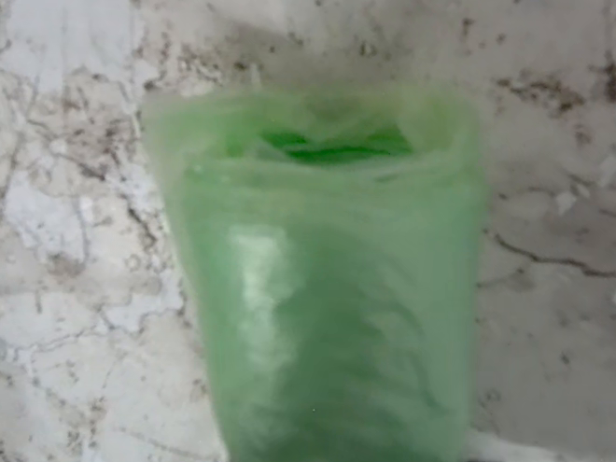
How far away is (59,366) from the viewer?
12.8cm

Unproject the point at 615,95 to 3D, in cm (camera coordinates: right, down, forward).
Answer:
(4.4, -1.8, 8.7)

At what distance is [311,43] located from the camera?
0.093 meters

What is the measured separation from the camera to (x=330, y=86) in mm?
95

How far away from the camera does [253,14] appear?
0.093 metres

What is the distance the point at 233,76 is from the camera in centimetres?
9.7

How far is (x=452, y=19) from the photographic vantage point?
8.7 cm

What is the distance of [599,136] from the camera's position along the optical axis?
0.293 feet

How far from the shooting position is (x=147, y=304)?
0.386ft

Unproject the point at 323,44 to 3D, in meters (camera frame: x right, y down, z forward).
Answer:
(0.003, -0.027, 0.093)

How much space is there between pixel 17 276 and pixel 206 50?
0.057 meters

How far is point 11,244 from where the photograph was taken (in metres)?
0.119

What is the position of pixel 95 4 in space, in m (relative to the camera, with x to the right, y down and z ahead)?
(-0.034, -0.034, 0.098)
